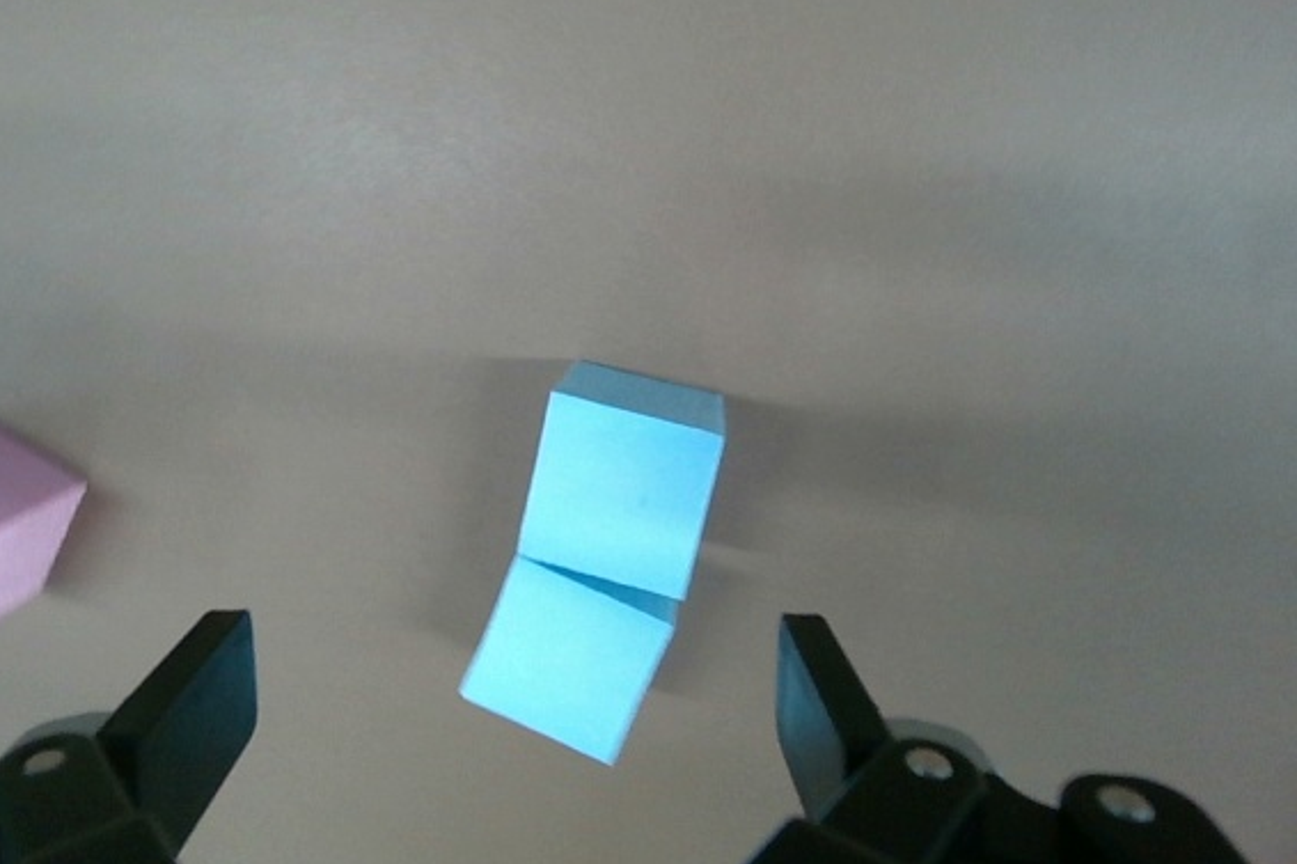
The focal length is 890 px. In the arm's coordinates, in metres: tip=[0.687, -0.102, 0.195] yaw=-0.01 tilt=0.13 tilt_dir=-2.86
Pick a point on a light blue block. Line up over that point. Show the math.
Light blue block: pixel (567, 661)
Spot straight below the gripper: (592, 460)
Offset right in the picture ≈ -0.010 m
Offset up in the picture ≈ -0.074 m
Picture right, in the arm's axes = (cos(yaw), sin(yaw)) = (cos(-0.01), sin(-0.01)) = (1.000, -0.010)
Picture up, in the arm's axes = (-sin(yaw), cos(yaw)) = (0.010, 1.000)
Move = offset right × picture right + offset up × picture up = -0.010 × (1.000, -0.010) + (-0.074) × (0.010, 1.000) = (-0.011, -0.074) m
New position = tip + move = (0.687, -0.102) + (-0.011, -0.074) = (0.676, -0.176) m
Length of the move = √((-0.011)² + (-0.074)²) = 0.075 m
Already lined up (within 0.02 m)? 0.075 ≥ 0.02, so no
